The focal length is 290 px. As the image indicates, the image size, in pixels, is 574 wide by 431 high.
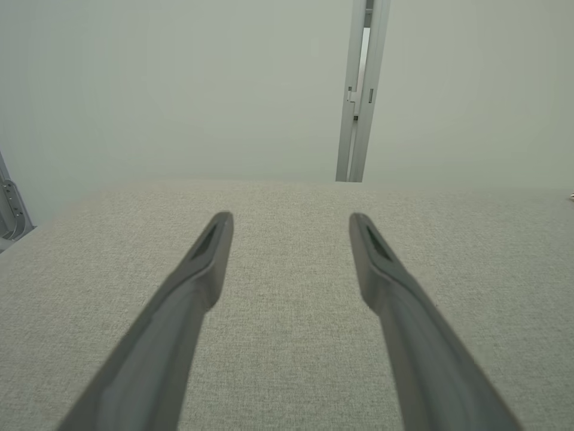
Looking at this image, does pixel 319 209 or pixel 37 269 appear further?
pixel 319 209

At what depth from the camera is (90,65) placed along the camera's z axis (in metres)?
0.706

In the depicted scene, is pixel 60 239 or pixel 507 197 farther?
pixel 507 197

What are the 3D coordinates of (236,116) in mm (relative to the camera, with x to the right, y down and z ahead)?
(-135, -268, 773)

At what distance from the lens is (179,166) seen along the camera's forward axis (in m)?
0.842

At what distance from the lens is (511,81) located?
0.720m

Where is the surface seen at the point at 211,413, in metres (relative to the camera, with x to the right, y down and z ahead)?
(-0.050, 0.133, 0.196)

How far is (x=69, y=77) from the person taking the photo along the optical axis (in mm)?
718

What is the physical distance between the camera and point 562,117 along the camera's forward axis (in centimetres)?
76.3

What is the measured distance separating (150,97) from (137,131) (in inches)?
4.09

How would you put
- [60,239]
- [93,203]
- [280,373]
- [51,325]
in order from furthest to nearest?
[93,203] → [60,239] → [51,325] → [280,373]

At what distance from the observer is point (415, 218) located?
1.309 feet

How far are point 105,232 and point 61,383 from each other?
20.4cm

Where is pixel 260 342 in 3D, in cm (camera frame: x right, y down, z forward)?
(-2.1, 10.2, 23.7)

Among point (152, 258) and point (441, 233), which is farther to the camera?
point (441, 233)

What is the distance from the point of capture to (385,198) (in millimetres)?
460

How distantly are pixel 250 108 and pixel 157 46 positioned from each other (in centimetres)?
26.8

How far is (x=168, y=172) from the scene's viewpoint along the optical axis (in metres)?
0.850

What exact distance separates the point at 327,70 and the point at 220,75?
0.890 ft

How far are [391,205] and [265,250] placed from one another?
0.215m

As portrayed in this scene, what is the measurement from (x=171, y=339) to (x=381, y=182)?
0.849m

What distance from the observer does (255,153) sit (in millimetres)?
824

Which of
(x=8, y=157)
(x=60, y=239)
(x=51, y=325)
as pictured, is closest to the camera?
(x=51, y=325)
